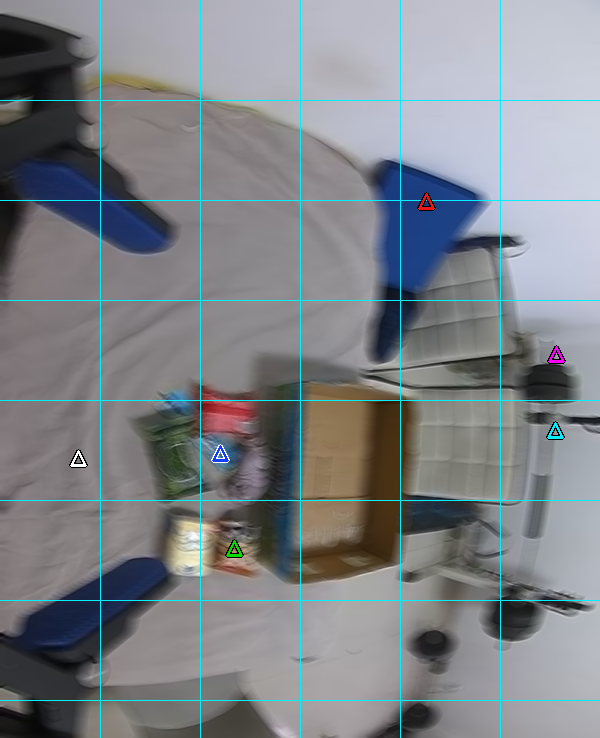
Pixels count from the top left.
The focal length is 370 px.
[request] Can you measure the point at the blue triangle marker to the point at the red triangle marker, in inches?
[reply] 30.6 in
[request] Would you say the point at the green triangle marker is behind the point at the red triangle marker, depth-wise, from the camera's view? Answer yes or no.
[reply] No
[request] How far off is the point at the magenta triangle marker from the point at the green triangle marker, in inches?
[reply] 78.8 in
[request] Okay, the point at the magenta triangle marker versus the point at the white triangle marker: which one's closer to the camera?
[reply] The point at the white triangle marker
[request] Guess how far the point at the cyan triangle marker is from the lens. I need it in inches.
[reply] 64.9 in
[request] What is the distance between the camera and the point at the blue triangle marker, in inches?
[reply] 21.7 in
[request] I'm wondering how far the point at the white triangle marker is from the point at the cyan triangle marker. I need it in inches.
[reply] 83.1 in
